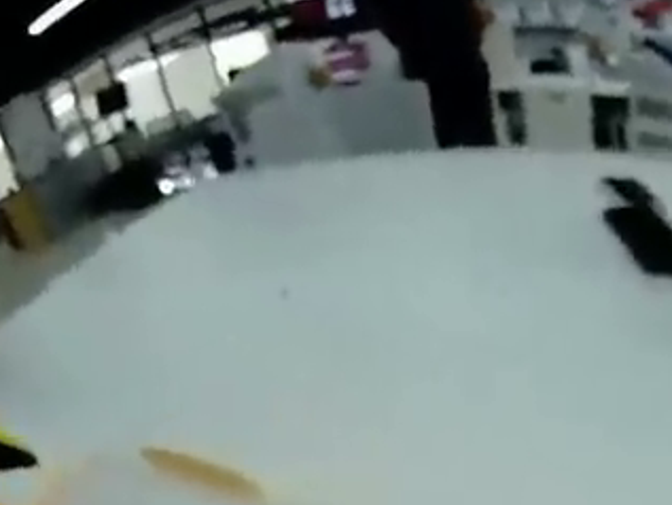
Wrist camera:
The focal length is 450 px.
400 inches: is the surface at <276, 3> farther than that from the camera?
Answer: Nope
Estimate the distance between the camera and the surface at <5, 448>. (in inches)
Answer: 6.3 inches.
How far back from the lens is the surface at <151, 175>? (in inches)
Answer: It's roughly 186.1 inches from the lens.
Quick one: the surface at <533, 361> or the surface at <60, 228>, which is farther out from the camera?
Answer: The surface at <60, 228> is further away.
